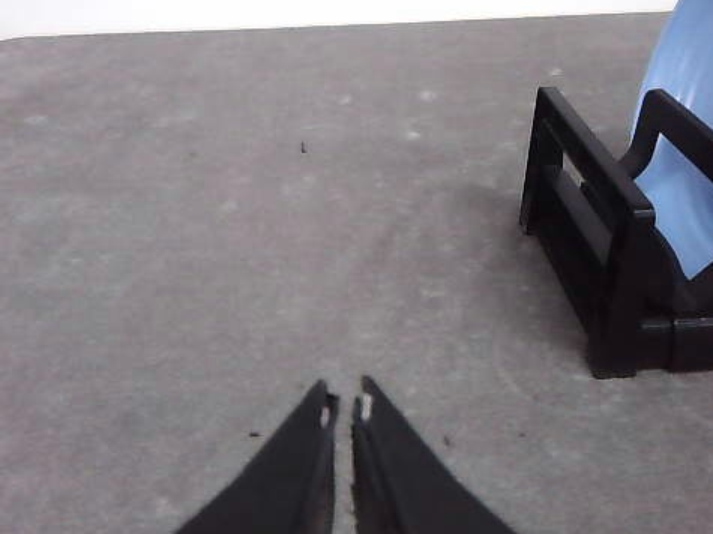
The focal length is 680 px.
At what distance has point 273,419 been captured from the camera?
0.27 meters

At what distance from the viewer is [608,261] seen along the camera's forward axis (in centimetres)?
26.4

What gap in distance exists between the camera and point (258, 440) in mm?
261

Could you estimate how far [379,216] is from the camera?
0.39 m

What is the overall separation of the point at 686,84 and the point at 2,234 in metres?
0.38

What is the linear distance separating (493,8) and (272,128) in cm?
32.4

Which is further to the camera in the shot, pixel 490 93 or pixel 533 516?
pixel 490 93

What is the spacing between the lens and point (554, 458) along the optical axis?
252mm

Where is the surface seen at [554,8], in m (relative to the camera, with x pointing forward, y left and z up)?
(0.689, -0.202, 0.264)

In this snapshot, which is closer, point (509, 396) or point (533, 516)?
point (533, 516)

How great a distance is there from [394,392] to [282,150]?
0.772 feet

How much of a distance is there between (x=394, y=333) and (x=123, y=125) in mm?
308

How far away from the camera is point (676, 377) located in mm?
283

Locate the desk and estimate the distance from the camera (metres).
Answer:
(144,251), 0.368 metres

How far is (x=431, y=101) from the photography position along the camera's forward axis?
523 mm

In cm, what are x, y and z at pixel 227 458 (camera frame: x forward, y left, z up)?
(25.5, 4.8, -7.1)

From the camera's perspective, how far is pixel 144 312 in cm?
32.5
